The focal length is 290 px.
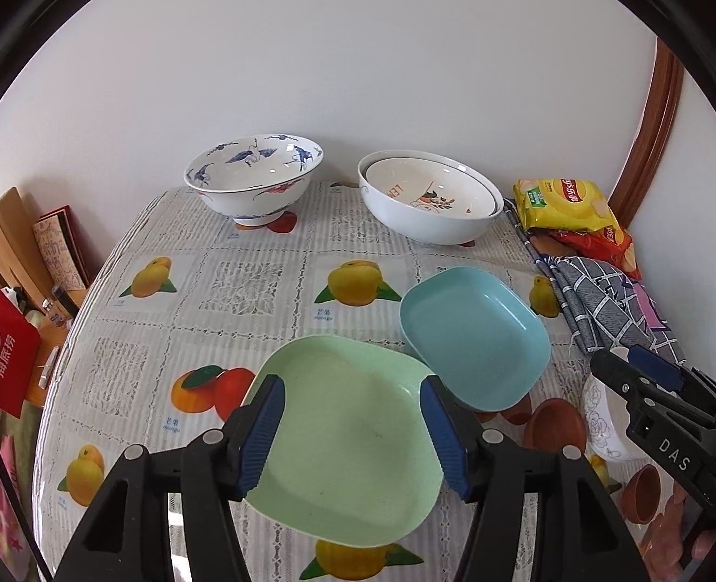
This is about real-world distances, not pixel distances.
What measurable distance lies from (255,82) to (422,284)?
381mm

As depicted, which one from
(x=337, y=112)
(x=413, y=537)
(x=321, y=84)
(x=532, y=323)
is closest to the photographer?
(x=413, y=537)

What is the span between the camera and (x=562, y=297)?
306 millimetres

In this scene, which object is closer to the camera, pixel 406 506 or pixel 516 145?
pixel 406 506

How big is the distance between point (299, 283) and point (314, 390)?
0.12 metres

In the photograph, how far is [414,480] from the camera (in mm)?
166

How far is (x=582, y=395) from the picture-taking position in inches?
8.13

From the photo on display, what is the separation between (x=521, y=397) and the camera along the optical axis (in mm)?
194

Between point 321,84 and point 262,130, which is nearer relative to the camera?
point 321,84

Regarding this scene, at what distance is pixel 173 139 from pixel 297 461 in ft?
1.67

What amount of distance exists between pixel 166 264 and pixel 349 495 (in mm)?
318

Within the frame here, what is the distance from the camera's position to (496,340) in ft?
0.86

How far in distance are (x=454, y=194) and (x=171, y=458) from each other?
446 mm

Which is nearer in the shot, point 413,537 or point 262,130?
point 413,537

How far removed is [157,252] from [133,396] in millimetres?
199

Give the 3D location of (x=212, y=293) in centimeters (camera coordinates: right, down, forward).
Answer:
(-15.2, 0.1, 27.4)

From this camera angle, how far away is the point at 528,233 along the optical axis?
395mm

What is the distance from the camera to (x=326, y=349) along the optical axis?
0.713 ft

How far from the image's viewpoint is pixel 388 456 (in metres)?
0.18

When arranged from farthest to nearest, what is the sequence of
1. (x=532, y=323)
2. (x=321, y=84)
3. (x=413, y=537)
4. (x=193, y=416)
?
1. (x=321, y=84)
2. (x=532, y=323)
3. (x=193, y=416)
4. (x=413, y=537)

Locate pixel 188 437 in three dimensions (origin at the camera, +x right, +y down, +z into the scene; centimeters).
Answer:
(-13.6, 11.5, 17.8)

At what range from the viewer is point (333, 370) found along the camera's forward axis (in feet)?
0.71

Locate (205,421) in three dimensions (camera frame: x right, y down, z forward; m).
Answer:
(-0.124, 0.104, 0.190)
